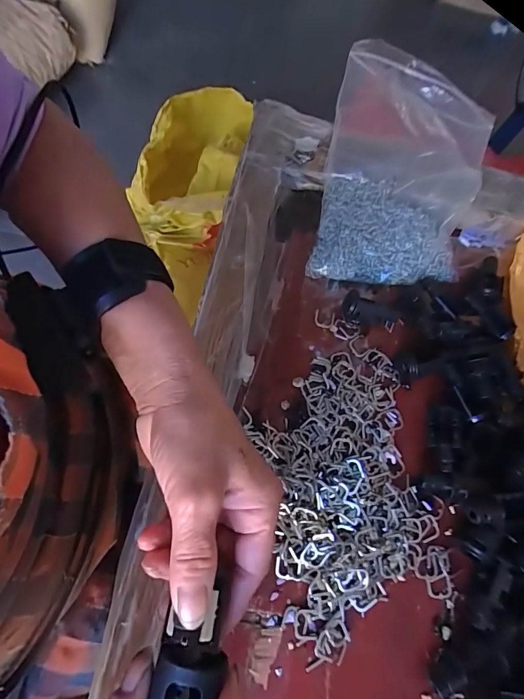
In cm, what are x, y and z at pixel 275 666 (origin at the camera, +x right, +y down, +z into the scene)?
(0.9, 21.9, 25.7)

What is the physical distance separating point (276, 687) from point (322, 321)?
278 millimetres

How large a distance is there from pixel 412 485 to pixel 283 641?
0.15 meters

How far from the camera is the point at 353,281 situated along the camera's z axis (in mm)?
366

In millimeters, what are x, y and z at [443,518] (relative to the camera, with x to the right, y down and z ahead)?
(148, 138, 304)

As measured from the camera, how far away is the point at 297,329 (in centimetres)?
34.9

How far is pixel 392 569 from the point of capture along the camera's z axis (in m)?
0.28

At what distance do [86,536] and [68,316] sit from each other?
8.04 inches

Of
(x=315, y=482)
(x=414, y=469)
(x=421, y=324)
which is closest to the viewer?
(x=315, y=482)

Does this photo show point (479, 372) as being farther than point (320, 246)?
No

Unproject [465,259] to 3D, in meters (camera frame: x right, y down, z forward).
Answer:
(0.221, -0.097, 0.402)

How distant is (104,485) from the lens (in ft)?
1.08

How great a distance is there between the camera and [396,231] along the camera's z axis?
14.37 inches

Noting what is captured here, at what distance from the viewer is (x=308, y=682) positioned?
0.843 ft

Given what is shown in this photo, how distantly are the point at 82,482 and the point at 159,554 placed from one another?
0.502 feet

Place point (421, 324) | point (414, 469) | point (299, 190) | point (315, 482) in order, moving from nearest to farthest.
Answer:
1. point (315, 482)
2. point (414, 469)
3. point (421, 324)
4. point (299, 190)

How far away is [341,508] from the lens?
0.28m

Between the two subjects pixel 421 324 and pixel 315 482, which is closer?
pixel 315 482

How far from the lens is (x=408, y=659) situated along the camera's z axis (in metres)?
0.27

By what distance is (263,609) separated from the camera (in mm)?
269

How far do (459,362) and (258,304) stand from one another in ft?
0.61

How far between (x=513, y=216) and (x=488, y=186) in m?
0.04

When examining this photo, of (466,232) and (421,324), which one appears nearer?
(421,324)
